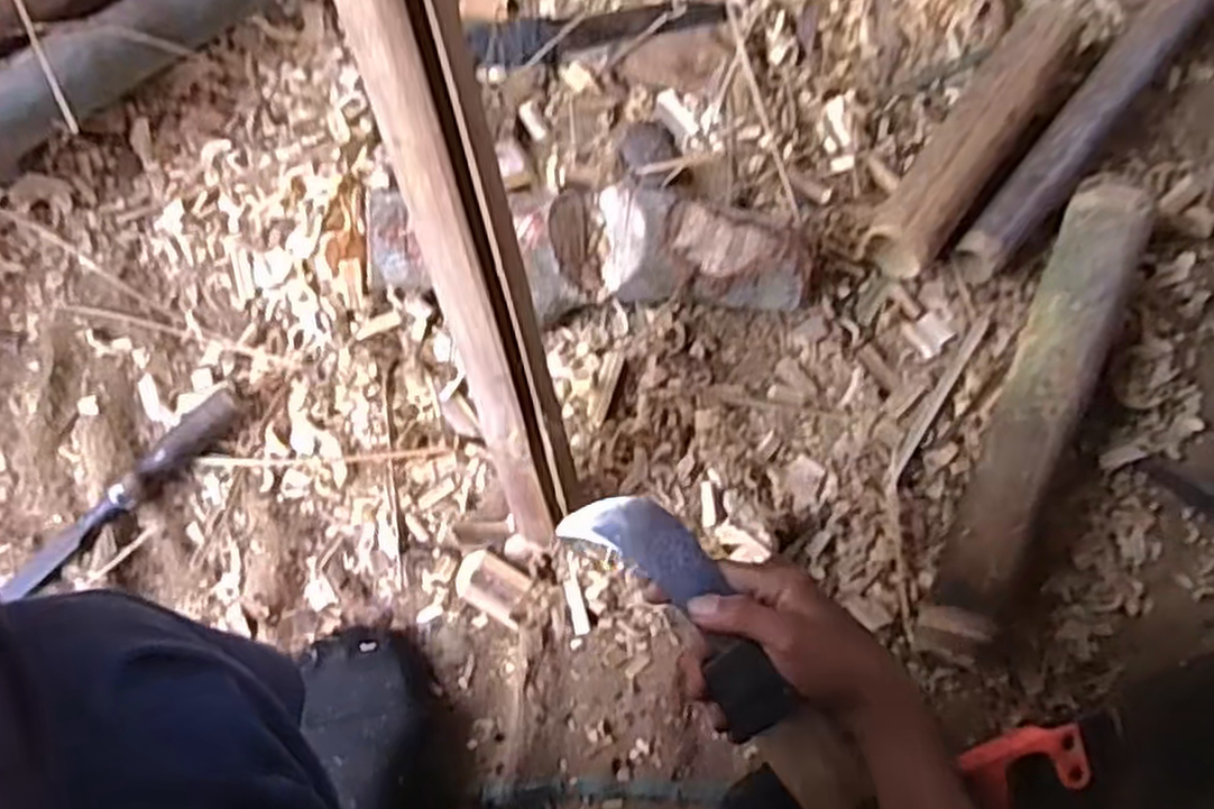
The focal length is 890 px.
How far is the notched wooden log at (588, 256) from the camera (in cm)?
68.2
